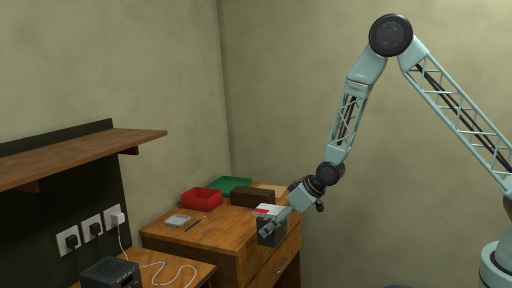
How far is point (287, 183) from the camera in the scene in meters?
2.160

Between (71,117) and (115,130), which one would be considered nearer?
(71,117)

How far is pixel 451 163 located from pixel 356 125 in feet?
2.712

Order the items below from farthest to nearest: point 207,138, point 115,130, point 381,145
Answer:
point 207,138
point 381,145
point 115,130

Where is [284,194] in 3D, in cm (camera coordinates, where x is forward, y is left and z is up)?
(190.9, -14.9, -26.4)

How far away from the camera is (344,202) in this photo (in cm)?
202.7

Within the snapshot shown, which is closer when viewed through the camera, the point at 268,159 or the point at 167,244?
the point at 167,244

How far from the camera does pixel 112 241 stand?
4.860ft

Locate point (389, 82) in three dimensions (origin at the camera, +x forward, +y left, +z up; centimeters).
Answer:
(176.8, -64.7, 29.8)

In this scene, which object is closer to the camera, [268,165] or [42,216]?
[42,216]

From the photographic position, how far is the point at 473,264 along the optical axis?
180.1cm

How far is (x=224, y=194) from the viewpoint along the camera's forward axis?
1910 millimetres

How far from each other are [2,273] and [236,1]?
1.634 metres

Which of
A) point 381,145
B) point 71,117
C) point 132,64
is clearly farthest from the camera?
point 381,145

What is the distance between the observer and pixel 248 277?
1.496m

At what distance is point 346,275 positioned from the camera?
213.4 centimetres

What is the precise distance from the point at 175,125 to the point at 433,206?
134.6cm

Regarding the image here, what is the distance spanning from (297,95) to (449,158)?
812mm

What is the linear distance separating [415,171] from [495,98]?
0.475m

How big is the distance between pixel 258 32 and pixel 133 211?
1.139 m

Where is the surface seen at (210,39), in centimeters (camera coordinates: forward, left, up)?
(204.4, 25.5, 58.5)

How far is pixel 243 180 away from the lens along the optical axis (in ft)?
6.964

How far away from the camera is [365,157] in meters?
1.912
